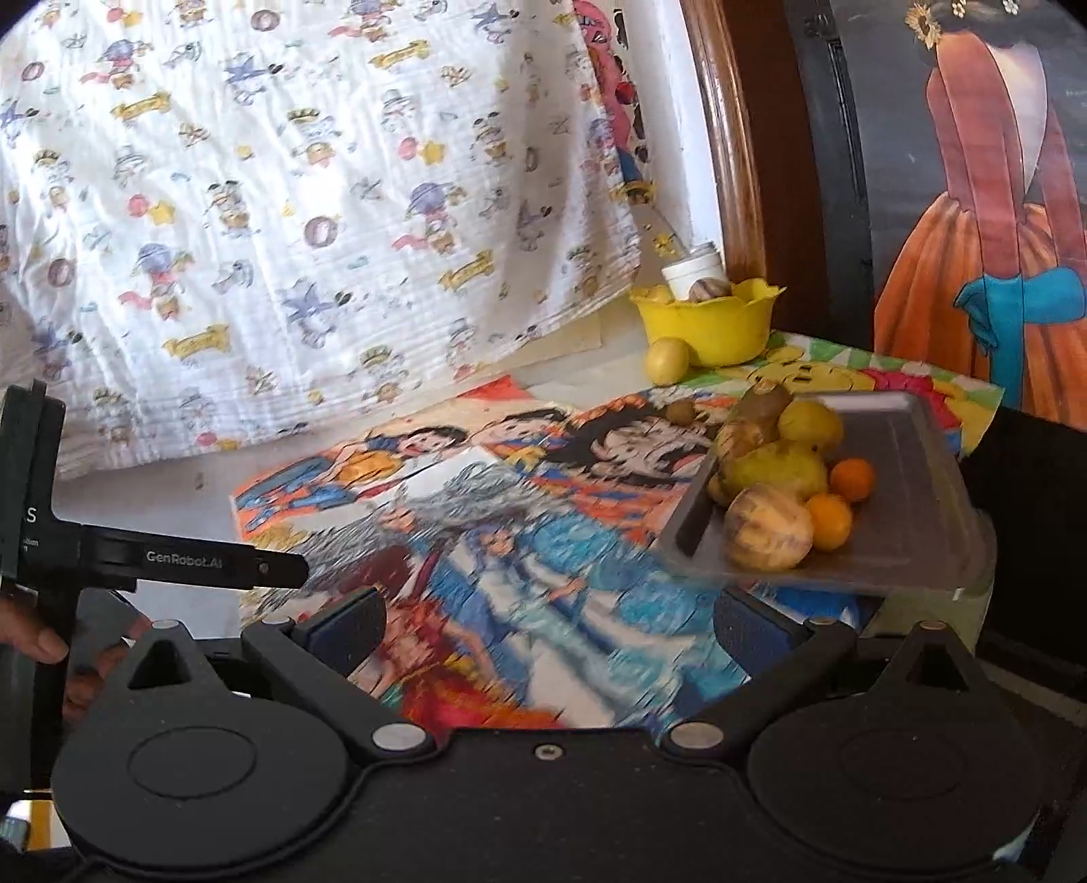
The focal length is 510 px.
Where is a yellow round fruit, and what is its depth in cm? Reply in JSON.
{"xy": [668, 361], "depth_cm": 58.5}
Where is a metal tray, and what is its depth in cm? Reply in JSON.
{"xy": [911, 490], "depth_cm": 29.7}
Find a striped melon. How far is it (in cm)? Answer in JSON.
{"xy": [768, 528], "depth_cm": 24.9}
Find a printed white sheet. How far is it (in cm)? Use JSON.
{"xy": [306, 204], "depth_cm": 42.4}
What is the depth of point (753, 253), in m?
0.684
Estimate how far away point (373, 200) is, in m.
0.455
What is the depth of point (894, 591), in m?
0.216
